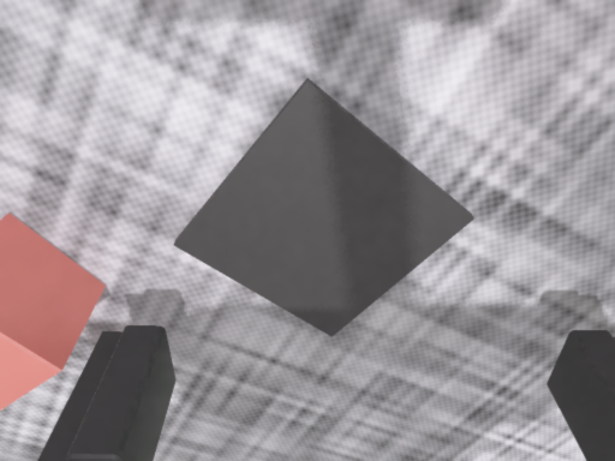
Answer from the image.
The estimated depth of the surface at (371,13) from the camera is 82 mm.
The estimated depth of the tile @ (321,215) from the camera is 102 mm.
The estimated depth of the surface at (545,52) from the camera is 86 mm.
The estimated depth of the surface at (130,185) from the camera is 100 mm.
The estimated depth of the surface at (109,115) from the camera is 91 mm.
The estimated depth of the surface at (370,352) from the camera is 131 mm.
